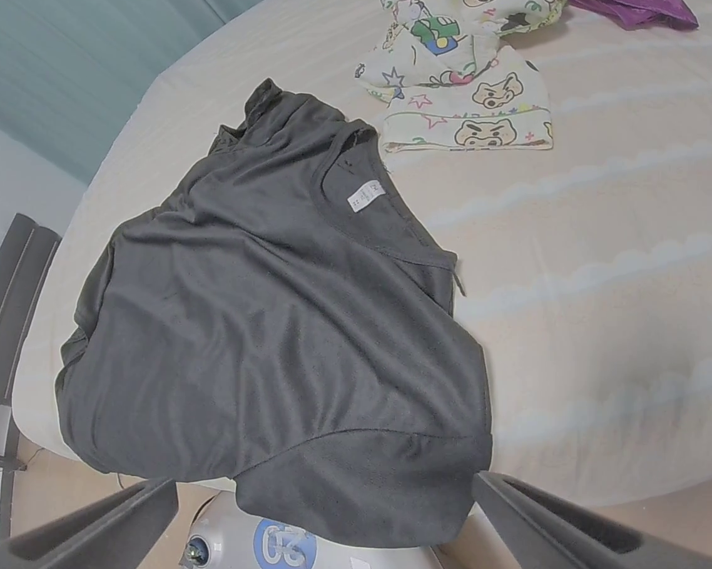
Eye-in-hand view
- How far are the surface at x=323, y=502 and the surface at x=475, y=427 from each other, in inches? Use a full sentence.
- In the real scene, the surface at x=323, y=502 and the surface at x=475, y=427 are separated by 4.2 in, point to point.
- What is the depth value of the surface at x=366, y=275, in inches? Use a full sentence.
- The surface at x=366, y=275 lies at roughly 9.2 in from the camera.
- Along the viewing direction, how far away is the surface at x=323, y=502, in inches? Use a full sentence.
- The surface at x=323, y=502 lies at roughly 7.1 in from the camera.
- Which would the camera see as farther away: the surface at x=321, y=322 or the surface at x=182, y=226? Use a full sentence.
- In this photo, of the surface at x=321, y=322 and the surface at x=182, y=226, the more distant one is the surface at x=182, y=226.
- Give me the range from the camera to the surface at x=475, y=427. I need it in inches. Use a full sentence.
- From where the picture was taken, the surface at x=475, y=427 is about 6.3 in away.
